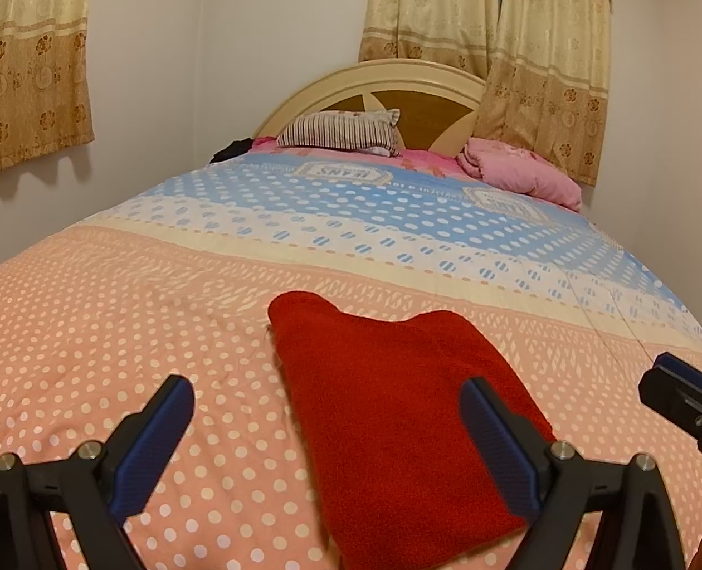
> Give a pixel on the polka-dot bedspread, and its distance along the optical axis in metres. Don't guess: give "none" if it isn't shown.
x=122, y=327, 0.32 m
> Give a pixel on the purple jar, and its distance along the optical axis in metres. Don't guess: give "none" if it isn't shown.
none
> 0.8 m: is point x=599, y=176 farther than that from the camera? Yes or no?
yes
> Locate the striped pillow with one point. Don't guess: give "none" if it isn't shown.
x=339, y=133
> Which has more distance from the camera: point x=388, y=161 or point x=32, y=275?
point x=388, y=161
